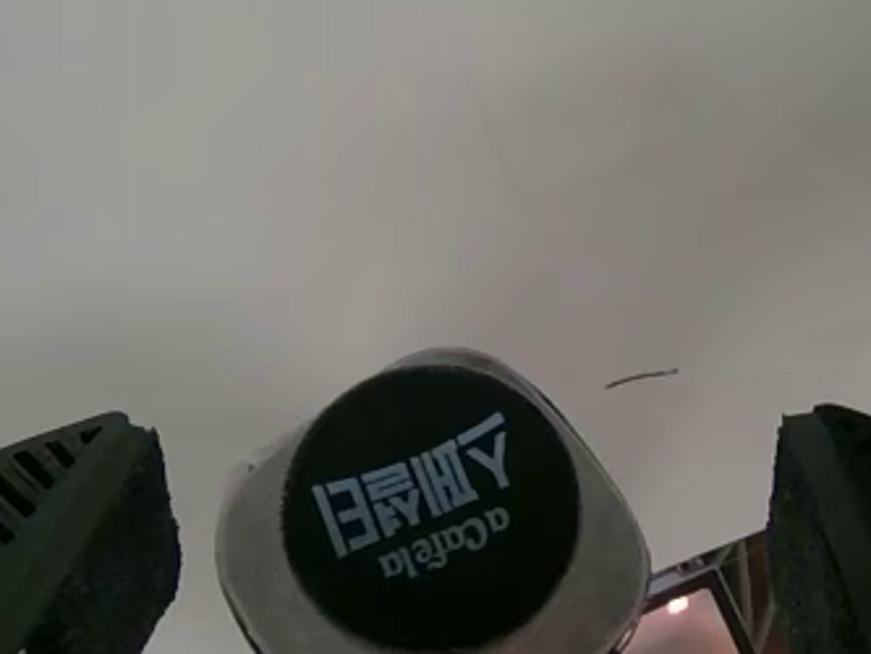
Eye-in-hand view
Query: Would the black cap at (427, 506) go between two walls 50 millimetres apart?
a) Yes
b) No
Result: a)
